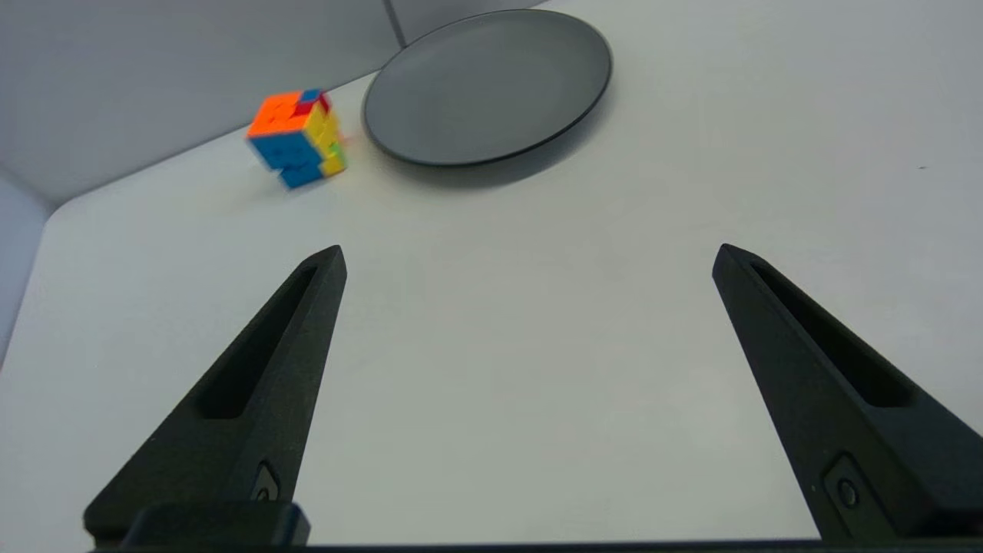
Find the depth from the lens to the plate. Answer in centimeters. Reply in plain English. The camera is 45.7 centimetres from the plate.
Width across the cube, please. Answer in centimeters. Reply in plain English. I'd estimate 7.1 centimetres.
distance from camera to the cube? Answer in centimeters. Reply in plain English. Estimated at 40.0 centimetres.
